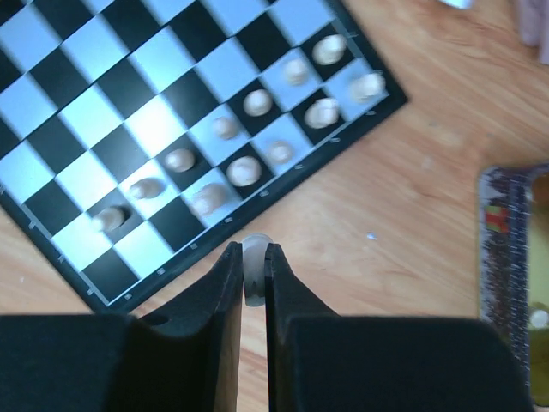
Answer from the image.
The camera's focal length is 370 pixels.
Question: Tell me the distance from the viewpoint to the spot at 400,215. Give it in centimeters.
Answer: From where the picture was taken, the spot at 400,215 is about 29.1 centimeters away.

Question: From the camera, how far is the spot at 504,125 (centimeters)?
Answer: The distance between the lens and the spot at 504,125 is 28.4 centimeters.

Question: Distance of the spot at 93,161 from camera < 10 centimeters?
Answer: No.

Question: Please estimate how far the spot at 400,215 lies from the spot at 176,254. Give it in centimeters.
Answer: The spot at 400,215 and the spot at 176,254 sit about 17.4 centimeters from each other.

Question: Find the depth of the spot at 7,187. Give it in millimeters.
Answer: Seen from the camera, the spot at 7,187 lies at a depth of 257 millimeters.

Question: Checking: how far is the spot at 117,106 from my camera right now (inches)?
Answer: The spot at 117,106 lies at roughly 9.9 inches from the camera.

